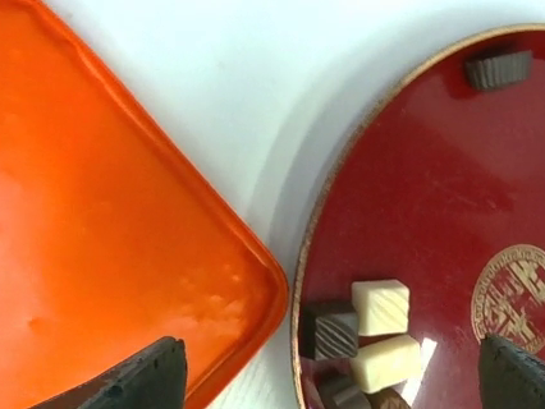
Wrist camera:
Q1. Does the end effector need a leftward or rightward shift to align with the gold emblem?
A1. right

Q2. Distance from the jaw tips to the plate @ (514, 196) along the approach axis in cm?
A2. approximately 16 centimeters

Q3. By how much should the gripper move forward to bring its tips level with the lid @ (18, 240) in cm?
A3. approximately 7 centimeters

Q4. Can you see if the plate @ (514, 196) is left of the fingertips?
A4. no

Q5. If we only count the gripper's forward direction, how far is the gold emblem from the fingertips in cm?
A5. approximately 12 centimeters

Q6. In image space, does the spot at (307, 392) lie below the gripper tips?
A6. yes

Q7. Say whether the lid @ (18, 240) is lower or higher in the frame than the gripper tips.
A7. higher

